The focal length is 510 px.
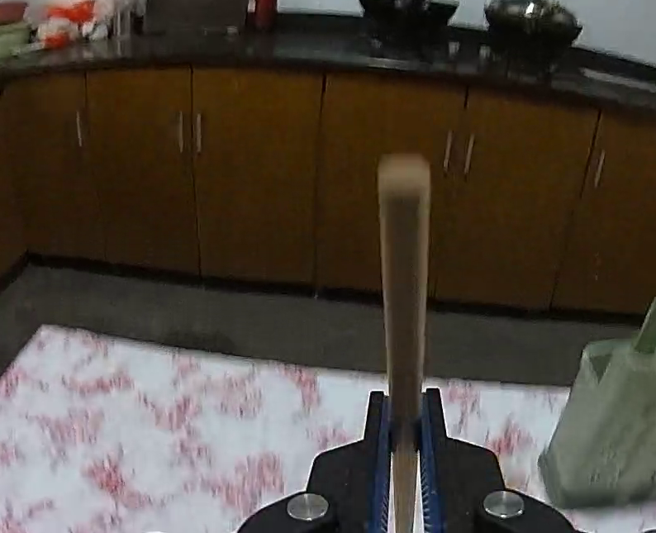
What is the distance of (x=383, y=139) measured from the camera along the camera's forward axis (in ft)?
4.47

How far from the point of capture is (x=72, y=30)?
173.1cm

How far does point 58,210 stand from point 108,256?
0.837ft

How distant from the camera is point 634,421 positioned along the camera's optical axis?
0.25 meters

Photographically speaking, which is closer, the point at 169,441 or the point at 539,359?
the point at 169,441

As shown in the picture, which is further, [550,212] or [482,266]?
[482,266]

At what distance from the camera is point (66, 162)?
1532mm

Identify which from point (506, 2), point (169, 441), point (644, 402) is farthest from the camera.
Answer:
point (506, 2)

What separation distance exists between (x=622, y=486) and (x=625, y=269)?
1.37m

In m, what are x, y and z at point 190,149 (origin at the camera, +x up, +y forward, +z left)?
(0.342, 1.452, 0.414)

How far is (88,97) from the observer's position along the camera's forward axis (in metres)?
1.41

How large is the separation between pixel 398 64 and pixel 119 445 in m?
1.19

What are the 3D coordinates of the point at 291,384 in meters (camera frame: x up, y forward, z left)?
(-0.098, 0.417, 0.032)

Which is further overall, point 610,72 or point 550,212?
point 610,72

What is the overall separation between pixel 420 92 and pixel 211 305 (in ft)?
2.98

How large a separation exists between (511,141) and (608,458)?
118.1 centimetres

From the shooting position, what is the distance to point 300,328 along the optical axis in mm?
1534

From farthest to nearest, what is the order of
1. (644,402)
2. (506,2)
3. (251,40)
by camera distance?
(251,40) → (506,2) → (644,402)

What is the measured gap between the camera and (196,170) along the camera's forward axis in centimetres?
148.3

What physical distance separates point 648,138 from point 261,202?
1.16 metres

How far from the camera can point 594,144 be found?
126.5 cm

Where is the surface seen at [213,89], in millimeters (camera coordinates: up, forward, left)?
(493, 1355, 332)

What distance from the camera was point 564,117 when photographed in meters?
1.25
